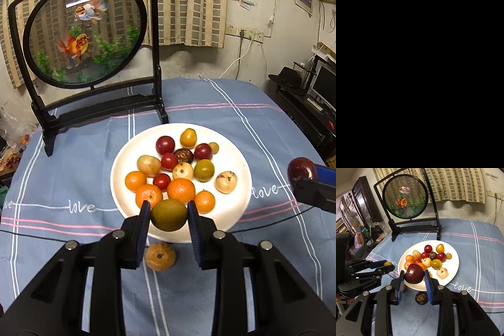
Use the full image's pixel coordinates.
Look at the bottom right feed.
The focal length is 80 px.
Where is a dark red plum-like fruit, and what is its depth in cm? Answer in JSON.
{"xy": [414, 273], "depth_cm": 10.8}
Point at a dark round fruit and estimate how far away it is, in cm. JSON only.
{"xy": [421, 298], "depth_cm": 22.6}
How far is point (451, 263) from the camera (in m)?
0.29
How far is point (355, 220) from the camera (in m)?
1.58
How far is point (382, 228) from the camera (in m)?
1.16
